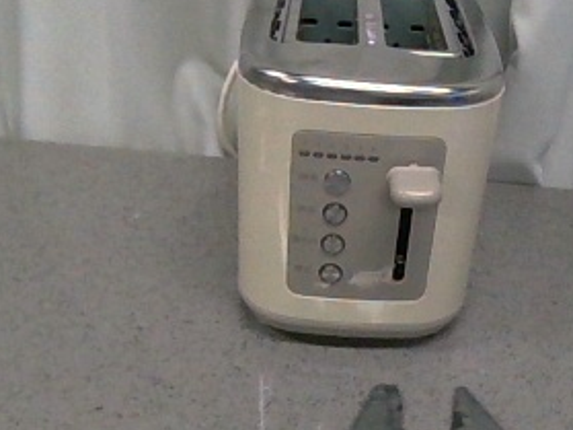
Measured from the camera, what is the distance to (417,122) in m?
0.44

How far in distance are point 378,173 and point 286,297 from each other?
0.10m

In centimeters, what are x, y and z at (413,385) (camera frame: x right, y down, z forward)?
(7.9, 10.5, 49.6)

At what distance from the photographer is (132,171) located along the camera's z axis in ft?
2.40

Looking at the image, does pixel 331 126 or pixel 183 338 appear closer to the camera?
pixel 331 126

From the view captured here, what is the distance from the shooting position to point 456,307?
0.52m

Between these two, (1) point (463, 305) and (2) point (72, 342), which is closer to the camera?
(2) point (72, 342)

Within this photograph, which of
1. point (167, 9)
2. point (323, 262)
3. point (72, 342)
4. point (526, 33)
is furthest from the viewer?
point (167, 9)

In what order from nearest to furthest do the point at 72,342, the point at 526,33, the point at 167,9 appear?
1. the point at 72,342
2. the point at 526,33
3. the point at 167,9

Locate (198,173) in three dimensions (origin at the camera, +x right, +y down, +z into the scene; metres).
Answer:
(-0.077, -0.035, 0.731)

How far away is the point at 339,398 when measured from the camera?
486mm

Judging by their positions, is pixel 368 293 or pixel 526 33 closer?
pixel 368 293

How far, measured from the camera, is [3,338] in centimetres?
53.0

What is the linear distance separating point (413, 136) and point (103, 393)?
0.765 feet

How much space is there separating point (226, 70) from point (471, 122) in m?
0.34

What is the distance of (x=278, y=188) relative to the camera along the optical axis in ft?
1.53

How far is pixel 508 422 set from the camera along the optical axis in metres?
0.47

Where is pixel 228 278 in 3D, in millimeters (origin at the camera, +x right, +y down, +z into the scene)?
(-40, 46, 590)

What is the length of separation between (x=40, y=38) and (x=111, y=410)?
1.267 ft

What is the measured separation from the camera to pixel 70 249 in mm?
620

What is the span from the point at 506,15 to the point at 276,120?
30.5 cm

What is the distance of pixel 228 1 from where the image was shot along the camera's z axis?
2.299 feet

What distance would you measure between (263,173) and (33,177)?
0.33 metres
